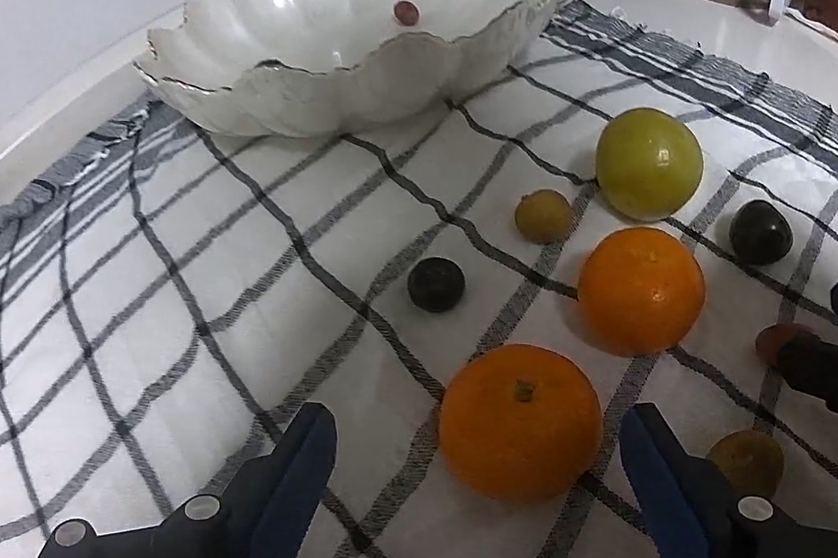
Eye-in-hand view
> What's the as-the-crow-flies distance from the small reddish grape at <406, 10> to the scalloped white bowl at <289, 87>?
20.1 cm
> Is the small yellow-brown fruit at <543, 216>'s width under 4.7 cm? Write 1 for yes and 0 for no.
1
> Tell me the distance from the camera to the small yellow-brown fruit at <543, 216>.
19.7 cm
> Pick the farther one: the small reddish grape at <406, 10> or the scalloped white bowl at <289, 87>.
The small reddish grape
